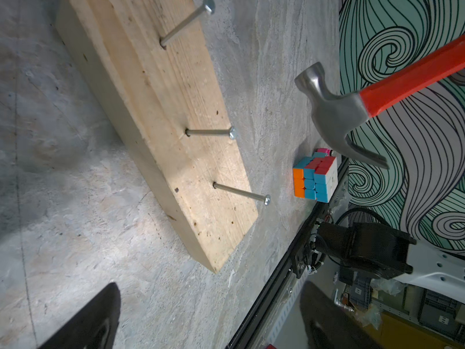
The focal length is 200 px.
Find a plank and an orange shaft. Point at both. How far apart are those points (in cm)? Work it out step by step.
Plank: pixel (156, 90), depth ≈ 12.2 cm
Orange shaft: pixel (375, 96), depth ≈ 14.5 cm
Gap in the image plane ≈ 15.6 cm
Depth gap = 14.5 - 12.2 = 2.3 cm
Straight-line distance = √(gap in the image plane² + depth gap²) = √(15.6² + 2.3²) = 15.8 cm
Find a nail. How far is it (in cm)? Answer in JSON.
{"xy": [167, 37], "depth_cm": 11.7}
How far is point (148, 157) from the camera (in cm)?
13.2
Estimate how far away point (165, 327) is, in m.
0.195
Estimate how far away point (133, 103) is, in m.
0.114
